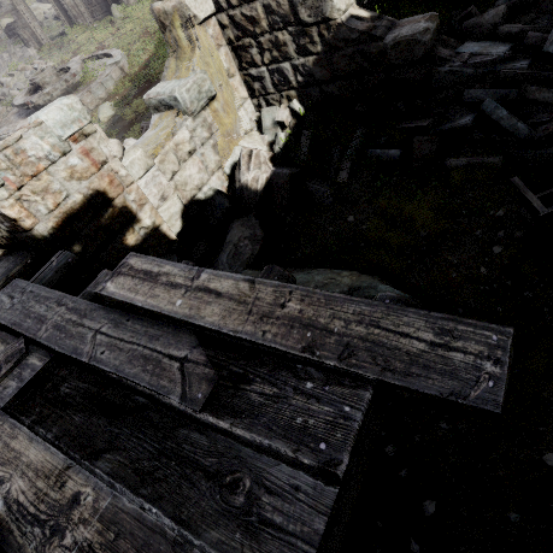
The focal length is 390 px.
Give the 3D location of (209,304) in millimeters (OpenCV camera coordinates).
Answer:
(-377, 152, 2228)

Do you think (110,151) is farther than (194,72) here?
No

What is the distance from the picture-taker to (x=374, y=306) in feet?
6.01

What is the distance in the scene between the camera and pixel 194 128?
5.91m

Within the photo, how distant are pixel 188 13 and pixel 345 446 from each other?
6424mm

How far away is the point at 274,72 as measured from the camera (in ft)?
21.1

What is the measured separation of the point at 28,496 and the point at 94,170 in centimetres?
333

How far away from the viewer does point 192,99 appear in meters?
5.71

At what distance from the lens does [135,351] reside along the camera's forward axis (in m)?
2.28

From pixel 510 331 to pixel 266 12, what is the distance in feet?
20.1

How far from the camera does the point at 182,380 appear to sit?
1995 mm

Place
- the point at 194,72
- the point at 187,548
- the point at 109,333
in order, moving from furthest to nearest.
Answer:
the point at 194,72 > the point at 109,333 > the point at 187,548

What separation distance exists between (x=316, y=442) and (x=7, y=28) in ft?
171

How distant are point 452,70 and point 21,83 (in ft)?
76.1

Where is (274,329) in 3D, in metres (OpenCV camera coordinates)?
(-0.01, 0.26, 1.95)

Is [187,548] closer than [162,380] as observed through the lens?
Yes

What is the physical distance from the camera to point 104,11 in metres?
24.3

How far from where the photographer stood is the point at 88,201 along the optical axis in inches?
167

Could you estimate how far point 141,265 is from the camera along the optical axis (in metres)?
2.70

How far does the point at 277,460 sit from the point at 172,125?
5260 millimetres

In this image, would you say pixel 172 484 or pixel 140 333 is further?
pixel 140 333

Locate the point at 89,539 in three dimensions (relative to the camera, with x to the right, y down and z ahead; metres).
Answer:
(-0.73, 1.03, 1.63)

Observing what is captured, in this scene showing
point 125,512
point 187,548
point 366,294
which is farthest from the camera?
point 366,294
